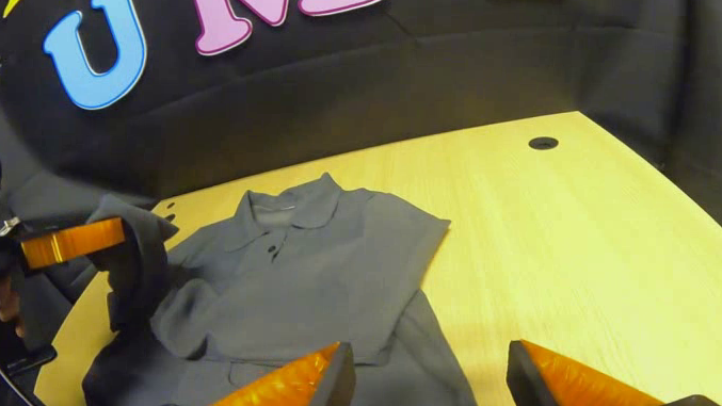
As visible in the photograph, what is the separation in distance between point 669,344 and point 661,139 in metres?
0.592

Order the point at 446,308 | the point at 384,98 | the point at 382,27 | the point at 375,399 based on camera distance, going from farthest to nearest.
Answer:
the point at 384,98
the point at 382,27
the point at 446,308
the point at 375,399

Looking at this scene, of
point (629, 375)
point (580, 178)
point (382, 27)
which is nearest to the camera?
point (629, 375)

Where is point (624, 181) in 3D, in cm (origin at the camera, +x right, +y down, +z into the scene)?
(34.0, -3.3, 34.9)

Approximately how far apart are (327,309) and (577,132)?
1.721ft

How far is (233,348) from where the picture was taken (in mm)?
307

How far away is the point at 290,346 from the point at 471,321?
16.9cm

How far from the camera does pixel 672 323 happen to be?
0.568ft

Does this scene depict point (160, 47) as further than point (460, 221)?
Yes

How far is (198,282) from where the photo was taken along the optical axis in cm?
44.2

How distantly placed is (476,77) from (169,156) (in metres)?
0.698

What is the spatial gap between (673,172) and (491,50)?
48.8cm

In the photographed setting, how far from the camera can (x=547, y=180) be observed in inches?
16.59

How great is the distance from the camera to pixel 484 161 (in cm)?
52.4

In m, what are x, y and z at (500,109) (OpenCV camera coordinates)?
(0.271, -0.214, 0.614)

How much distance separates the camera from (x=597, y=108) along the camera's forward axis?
0.561m

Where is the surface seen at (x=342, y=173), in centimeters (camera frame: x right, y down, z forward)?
(-3.5, -6.4, 64.9)

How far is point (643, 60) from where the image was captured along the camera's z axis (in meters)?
0.440

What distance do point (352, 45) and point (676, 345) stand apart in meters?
0.632

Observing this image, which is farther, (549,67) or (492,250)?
(549,67)

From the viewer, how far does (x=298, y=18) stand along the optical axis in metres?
0.493

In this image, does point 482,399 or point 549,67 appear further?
point 549,67

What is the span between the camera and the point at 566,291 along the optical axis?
10.13 inches
